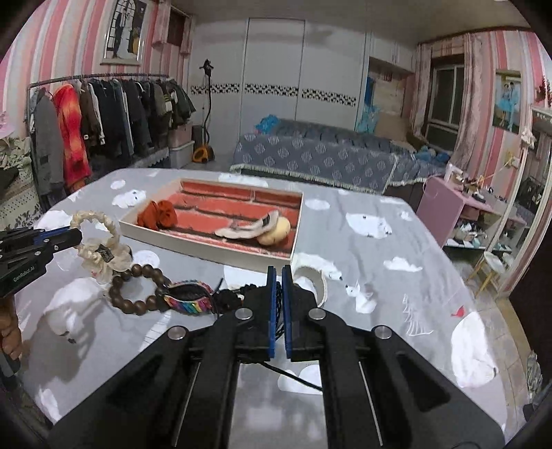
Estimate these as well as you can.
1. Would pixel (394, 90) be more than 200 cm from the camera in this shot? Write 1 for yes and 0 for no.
1
